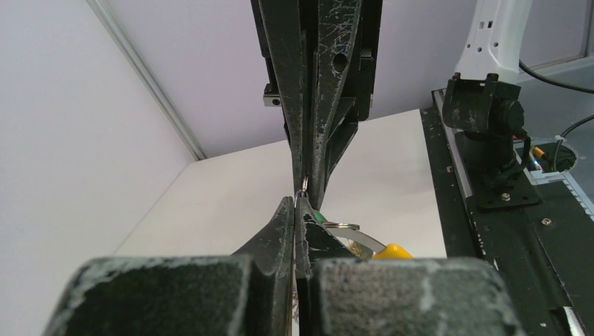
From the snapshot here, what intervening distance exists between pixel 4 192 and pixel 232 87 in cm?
53.1

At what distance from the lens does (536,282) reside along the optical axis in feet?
1.025

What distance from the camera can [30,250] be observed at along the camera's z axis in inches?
22.13

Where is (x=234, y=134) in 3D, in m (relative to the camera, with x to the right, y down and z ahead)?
(-0.200, -0.112, 0.930)

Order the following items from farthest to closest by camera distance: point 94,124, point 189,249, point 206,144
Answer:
point 206,144 > point 94,124 > point 189,249

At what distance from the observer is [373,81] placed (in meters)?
0.194

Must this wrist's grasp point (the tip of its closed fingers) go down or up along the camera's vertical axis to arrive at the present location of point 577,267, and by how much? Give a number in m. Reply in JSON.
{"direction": "down", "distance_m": 0.082}

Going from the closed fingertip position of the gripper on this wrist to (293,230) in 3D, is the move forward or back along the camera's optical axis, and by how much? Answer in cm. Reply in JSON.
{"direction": "back", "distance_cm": 4.5}

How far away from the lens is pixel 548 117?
49.9cm

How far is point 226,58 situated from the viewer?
31.14 inches

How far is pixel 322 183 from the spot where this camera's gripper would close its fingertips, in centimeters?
2.5

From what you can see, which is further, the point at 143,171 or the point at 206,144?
the point at 206,144

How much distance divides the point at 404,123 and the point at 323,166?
55.9 cm

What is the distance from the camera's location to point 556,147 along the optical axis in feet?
1.439

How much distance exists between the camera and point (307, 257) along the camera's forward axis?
0.078m

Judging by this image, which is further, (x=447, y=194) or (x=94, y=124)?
(x=94, y=124)

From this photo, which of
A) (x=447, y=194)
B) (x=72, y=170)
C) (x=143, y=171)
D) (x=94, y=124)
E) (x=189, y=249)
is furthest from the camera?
(x=143, y=171)

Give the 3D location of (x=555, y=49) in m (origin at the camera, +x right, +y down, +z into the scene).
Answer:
(0.533, -0.253, 0.623)

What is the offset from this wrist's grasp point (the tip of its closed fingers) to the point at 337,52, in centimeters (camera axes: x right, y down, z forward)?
(2.2, -7.6, 0.2)

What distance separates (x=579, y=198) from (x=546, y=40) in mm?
427

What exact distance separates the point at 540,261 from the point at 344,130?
291mm

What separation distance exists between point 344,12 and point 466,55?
0.325 metres

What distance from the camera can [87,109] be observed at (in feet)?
2.292

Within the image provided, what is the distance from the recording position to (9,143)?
55.9 cm

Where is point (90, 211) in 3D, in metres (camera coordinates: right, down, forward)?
(-0.468, 0.091, 0.671)

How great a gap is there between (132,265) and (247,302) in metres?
0.013

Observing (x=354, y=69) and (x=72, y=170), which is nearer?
(x=354, y=69)
